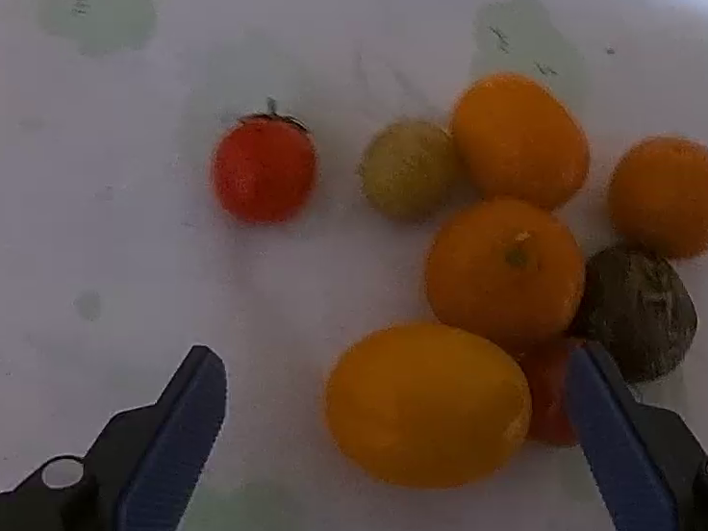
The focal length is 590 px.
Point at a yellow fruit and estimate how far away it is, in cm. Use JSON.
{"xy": [425, 403], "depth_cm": 11.3}
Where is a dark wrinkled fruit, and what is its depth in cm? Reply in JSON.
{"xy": [639, 312], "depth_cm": 14.3}
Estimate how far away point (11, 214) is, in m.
0.14
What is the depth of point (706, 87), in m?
0.22
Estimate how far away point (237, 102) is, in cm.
16.7
